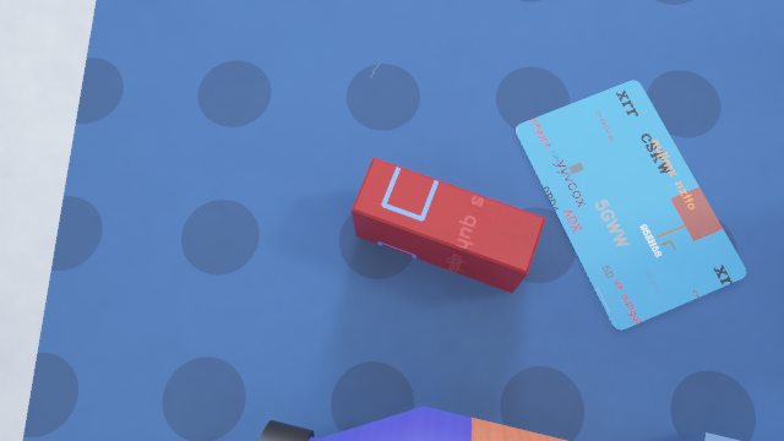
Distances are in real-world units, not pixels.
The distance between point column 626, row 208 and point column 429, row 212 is 8 cm.
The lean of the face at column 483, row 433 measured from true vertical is 30 deg.
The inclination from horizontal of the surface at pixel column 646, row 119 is 0 deg.
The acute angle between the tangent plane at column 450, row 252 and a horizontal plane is 89 deg.
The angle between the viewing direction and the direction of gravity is 17 deg.
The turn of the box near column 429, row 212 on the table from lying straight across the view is 21 deg.
